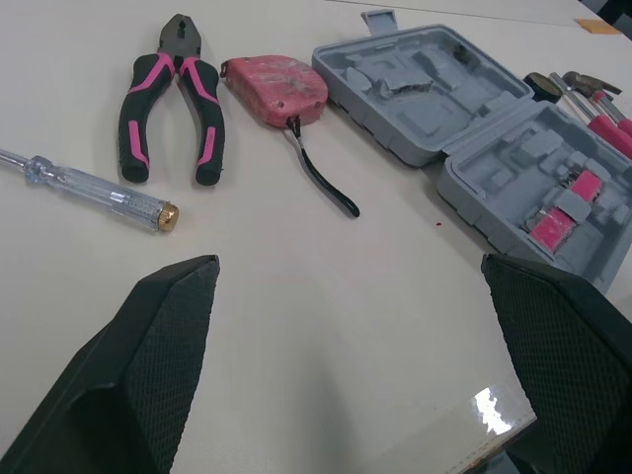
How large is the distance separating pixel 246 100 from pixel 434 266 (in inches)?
6.10

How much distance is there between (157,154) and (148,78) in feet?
0.164

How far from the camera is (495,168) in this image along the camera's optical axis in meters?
0.281

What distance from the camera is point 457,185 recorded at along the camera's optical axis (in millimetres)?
243

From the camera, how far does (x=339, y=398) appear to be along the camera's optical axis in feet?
0.518

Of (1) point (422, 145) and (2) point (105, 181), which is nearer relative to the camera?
(2) point (105, 181)

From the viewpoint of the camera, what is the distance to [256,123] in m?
0.242

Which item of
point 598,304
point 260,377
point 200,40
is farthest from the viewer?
point 200,40

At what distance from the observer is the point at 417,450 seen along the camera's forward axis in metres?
0.155

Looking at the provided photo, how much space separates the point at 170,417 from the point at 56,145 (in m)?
0.169

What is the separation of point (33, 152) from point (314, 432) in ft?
0.571

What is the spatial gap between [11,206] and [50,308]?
51 mm

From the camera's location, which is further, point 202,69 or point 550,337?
point 202,69

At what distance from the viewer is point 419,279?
20.8 centimetres

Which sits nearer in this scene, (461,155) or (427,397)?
(427,397)

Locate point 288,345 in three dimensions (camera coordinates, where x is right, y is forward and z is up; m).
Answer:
(-0.012, 0.164, -0.046)

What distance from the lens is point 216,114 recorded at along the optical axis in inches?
8.55

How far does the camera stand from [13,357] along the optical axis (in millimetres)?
129

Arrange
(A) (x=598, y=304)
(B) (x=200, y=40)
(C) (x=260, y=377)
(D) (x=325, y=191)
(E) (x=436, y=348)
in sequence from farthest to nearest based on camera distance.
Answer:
(B) (x=200, y=40) → (D) (x=325, y=191) → (E) (x=436, y=348) → (C) (x=260, y=377) → (A) (x=598, y=304)

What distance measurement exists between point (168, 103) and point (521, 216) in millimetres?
233

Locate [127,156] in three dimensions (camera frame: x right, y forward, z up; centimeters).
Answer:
(-9.0, 18.3, 3.7)

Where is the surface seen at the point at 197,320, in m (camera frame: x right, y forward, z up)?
(-0.027, 0.085, -0.019)

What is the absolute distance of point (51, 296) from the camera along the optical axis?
14.4cm
